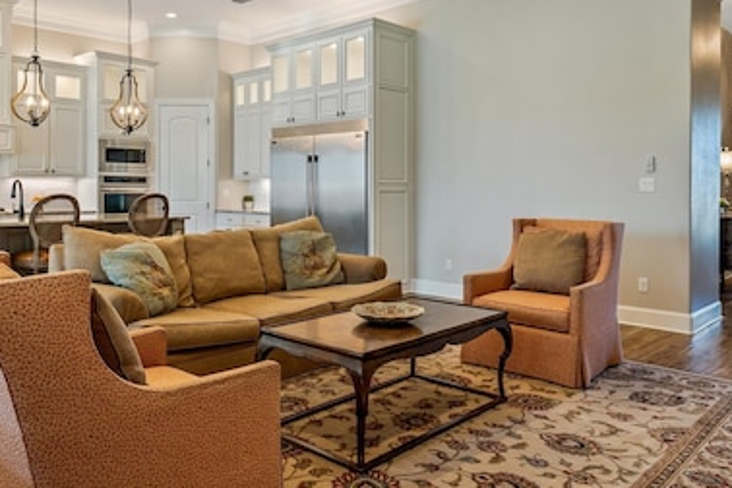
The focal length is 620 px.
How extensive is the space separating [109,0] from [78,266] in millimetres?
4824

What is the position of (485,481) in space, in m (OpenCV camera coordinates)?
(0.45, 0.90, 2.49)

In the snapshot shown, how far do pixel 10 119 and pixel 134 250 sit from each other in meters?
4.52

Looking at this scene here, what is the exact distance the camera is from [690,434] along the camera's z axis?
3.00 m

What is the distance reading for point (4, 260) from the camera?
201 centimetres

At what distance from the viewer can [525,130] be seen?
5.70 m

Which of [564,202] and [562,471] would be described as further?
[564,202]

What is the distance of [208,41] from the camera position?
790 cm

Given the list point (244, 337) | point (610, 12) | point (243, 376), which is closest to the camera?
point (243, 376)

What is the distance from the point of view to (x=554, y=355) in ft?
12.0

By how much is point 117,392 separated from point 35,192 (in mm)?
6916

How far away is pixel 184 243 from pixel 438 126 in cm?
339

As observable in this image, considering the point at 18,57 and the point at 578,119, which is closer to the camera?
the point at 578,119

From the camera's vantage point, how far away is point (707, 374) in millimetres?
3923

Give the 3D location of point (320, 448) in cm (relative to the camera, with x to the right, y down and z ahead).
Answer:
(-20, 87, 275)

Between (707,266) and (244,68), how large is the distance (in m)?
5.89

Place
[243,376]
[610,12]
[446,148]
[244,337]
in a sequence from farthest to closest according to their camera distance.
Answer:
1. [446,148]
2. [610,12]
3. [244,337]
4. [243,376]

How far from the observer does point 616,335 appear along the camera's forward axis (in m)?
4.07

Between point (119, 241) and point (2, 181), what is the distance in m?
4.80

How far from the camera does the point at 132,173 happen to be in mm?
7714

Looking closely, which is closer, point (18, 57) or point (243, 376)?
point (243, 376)

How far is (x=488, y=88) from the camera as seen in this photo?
591cm

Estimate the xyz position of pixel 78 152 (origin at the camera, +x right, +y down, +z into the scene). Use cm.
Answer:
(-358, -114, 743)
